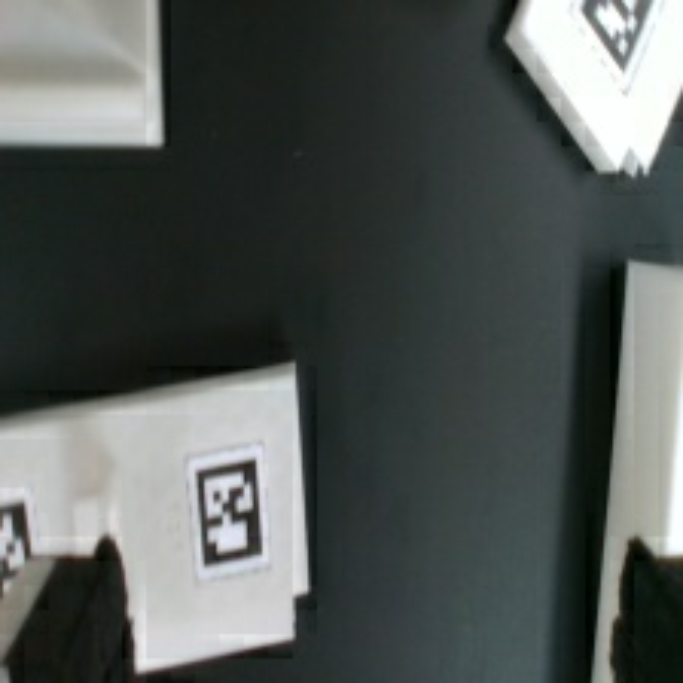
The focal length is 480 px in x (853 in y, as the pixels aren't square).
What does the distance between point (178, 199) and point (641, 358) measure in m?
0.166

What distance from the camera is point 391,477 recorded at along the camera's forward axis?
0.181 meters

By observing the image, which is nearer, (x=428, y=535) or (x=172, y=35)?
(x=172, y=35)

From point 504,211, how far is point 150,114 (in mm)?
124

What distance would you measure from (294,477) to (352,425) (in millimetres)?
26

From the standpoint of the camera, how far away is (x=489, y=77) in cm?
17.2

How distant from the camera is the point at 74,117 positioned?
0.154 metres

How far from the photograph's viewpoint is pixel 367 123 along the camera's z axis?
169 millimetres

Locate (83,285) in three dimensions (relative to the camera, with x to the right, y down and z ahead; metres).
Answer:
(-0.090, -0.010, 0.166)

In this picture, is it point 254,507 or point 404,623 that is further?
point 404,623

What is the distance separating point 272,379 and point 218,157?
0.047m

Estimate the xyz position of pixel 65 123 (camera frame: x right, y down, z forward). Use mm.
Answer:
(-90, -38, 155)

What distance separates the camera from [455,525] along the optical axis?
186 mm

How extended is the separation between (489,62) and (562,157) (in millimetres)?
34

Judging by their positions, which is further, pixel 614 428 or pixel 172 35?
pixel 614 428

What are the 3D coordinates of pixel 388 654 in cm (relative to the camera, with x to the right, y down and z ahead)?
(1.6, 7.0, 18.8)

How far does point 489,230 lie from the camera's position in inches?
6.95

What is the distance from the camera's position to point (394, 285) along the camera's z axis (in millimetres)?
175

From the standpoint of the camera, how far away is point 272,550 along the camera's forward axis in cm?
16.6

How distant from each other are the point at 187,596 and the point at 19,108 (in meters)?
0.104

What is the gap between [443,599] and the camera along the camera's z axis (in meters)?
0.188
